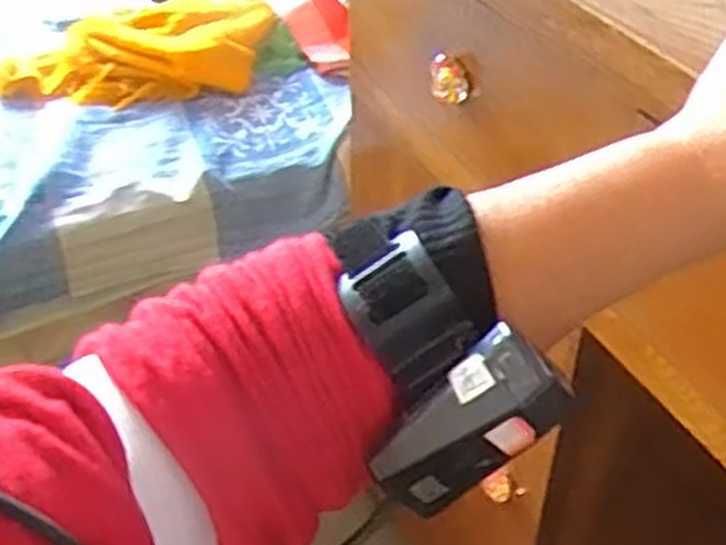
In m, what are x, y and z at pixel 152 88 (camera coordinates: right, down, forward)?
(-0.219, -0.191, 0.940)

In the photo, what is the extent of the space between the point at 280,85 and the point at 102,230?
275mm

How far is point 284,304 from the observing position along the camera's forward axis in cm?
31.7

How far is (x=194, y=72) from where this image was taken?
93.5 cm

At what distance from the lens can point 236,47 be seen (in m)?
0.965

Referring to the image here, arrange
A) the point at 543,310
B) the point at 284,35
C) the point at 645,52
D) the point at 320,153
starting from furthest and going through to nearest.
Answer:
the point at 284,35 → the point at 320,153 → the point at 645,52 → the point at 543,310

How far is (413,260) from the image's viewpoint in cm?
31.4

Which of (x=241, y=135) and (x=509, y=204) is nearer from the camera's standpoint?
(x=509, y=204)

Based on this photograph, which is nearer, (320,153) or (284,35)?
(320,153)

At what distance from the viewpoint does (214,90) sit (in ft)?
3.104

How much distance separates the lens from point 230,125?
3.051 ft

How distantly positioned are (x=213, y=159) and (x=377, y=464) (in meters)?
0.629

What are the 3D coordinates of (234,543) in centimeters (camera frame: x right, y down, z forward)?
(-4.6, 9.6, 32.2)

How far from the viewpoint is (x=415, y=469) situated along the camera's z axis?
29.7 centimetres

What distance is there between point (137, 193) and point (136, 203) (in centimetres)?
1.1

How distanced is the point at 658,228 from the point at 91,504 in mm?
209

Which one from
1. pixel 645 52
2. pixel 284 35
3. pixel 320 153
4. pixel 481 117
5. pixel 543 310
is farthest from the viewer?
pixel 284 35

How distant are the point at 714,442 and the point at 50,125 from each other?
0.731m

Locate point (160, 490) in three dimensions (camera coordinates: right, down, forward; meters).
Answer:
(-0.065, 0.070, 0.291)

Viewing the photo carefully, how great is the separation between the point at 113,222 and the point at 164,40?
0.847ft

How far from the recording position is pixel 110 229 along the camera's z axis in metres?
0.816

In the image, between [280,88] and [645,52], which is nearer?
[645,52]

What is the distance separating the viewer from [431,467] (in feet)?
0.969
